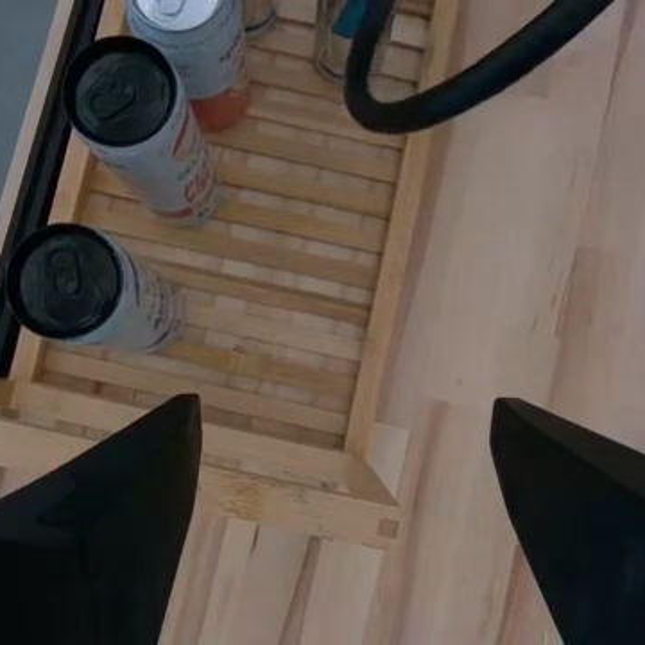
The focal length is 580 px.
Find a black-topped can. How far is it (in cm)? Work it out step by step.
Location: (122, 92)
Opposite edges: (98, 157), (190, 111)
Apparent size = √((190 - 98)² + (157 - 111)²) = 103 px
Actual size ≈ 4.9 cm
Depth = focal length × actual size / apparent size = 580 × 4.9 / 103 = 27.6 cm
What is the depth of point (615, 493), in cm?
7.3
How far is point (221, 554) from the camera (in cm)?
41.1
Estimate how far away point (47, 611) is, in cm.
5.2
